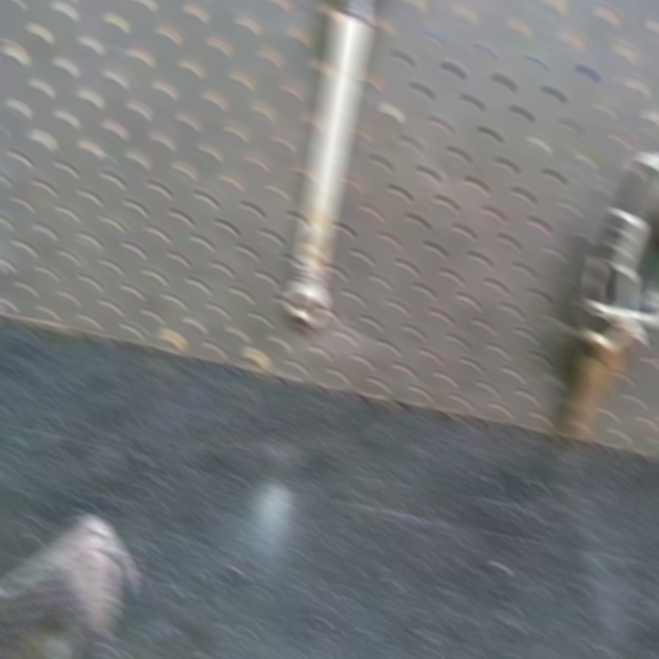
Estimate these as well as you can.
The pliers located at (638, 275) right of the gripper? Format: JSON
{"estimate": true}
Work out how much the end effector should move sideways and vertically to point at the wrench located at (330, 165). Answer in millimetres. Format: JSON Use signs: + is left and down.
{"left_mm": 44, "down_mm": -14}
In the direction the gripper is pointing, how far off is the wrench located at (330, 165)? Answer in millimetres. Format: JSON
{"estimate_mm": 241}
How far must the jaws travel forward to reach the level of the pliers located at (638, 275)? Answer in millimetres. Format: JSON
{"estimate_mm": 239}
